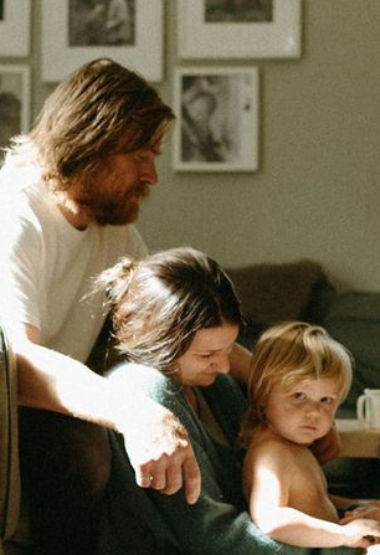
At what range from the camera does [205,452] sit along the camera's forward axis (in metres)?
2.49

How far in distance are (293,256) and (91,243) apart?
66.6 inches

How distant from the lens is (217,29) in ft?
14.2

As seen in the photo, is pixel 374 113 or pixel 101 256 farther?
pixel 374 113

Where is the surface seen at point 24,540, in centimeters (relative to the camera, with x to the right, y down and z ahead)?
(-29, 46, 251)

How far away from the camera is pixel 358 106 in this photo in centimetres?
432

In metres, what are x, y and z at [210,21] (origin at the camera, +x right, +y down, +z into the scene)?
(0.06, -0.77, 4.33)

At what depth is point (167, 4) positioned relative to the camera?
172 inches

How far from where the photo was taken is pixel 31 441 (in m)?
2.44

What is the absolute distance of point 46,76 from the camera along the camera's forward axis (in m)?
4.36

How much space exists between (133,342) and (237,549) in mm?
388

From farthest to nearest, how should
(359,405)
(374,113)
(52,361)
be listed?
(374,113) > (359,405) > (52,361)

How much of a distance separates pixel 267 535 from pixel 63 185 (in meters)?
0.75

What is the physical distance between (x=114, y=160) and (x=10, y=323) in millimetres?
382

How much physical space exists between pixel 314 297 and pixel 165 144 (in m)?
0.66

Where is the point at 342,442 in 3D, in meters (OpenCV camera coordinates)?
(0.31, 0.33, 2.91)

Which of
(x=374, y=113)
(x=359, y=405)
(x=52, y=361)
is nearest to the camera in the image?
(x=52, y=361)

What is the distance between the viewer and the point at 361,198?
170 inches

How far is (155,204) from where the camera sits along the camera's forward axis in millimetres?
4359

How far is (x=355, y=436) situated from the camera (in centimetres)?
290

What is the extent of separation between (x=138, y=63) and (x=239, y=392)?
6.02 ft

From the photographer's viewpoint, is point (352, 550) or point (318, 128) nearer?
point (352, 550)

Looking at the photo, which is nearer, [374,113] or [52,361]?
[52,361]
